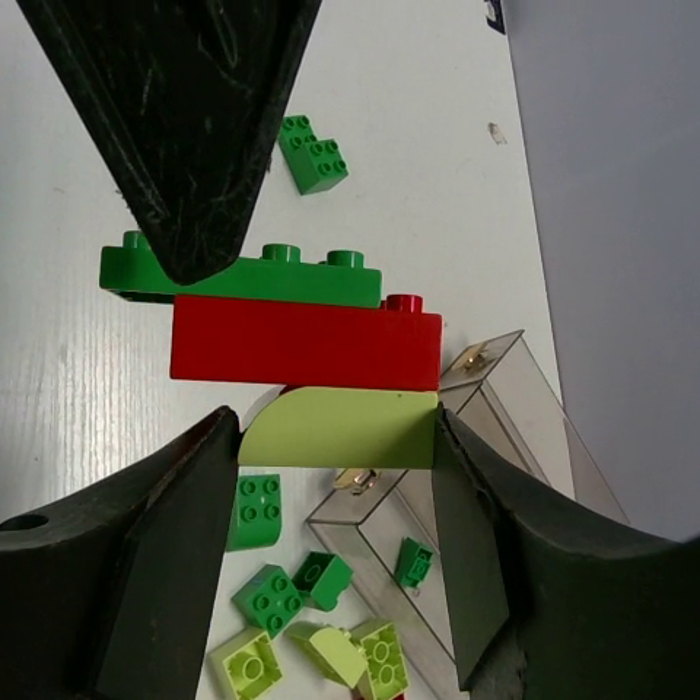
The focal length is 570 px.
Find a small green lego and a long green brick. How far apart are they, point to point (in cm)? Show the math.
Small green lego: at (269, 601), depth ~ 35.3 cm
Long green brick: at (276, 276), depth ~ 13.2 cm
Difference across the image ~ 17.4 cm
Depth difference = 35.3 - 13.2 = 22.1 cm
Straight-line distance = sqrt(difference across the image**2 + depth difference**2) = sqrt(17.4**2 + 22.1**2) = 28.1 cm
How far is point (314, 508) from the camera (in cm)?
41.1
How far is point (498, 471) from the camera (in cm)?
10.0
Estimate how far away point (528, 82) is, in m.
0.689
